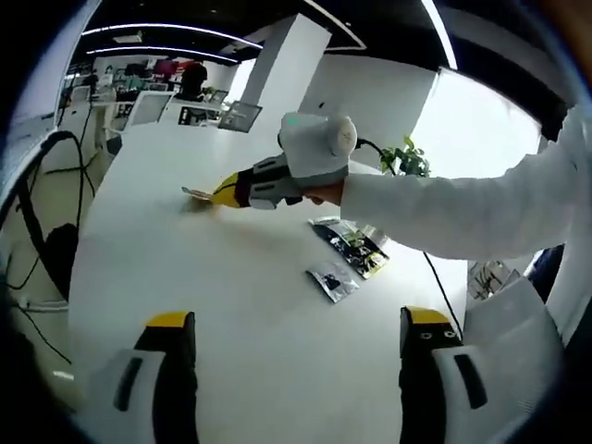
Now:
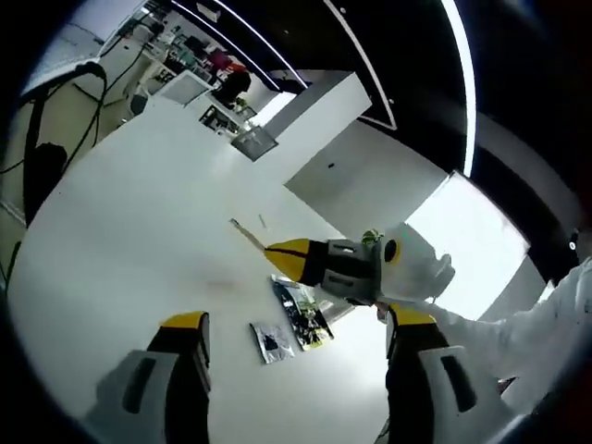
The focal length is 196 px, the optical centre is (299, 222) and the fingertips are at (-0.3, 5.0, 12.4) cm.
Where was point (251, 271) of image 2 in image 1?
[288, 224]
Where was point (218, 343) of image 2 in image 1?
[281, 300]
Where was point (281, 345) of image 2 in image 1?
[343, 280]
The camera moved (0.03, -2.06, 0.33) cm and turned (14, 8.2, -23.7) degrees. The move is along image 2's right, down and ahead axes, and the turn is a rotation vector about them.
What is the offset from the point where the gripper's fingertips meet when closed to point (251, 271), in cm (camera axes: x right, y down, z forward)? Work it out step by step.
Match in image 1: (288, 224)
Lens distortion: too large to triangulate
Depth by eye: about 33.2 cm
Right of the camera: about -8.6 cm
Down from the camera: about 8.6 cm
Offset = (right, down, depth) - fingertips = (-8.6, 8.6, 33.2) - (-0.3, 5.0, 12.4) = (-8.3, 3.6, 20.8) cm
Would the fingertips close on that exact spot? no
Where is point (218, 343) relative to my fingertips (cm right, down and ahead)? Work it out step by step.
Match in image 1: (281, 300)
Lens distortion: too large to triangulate
Depth by eye: about 17.6 cm
Right of the camera: about -9.1 cm
Down from the camera: about 13.6 cm
Offset = (right, down, depth) - fingertips = (-9.1, 13.6, 17.6) - (-0.3, 5.0, 12.4) = (-8.8, 8.6, 5.2) cm
Would the fingertips close on that exact spot? no
